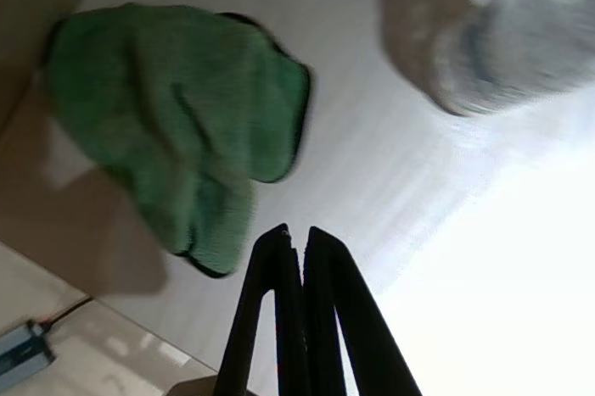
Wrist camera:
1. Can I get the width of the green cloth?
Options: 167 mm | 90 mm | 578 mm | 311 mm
167 mm
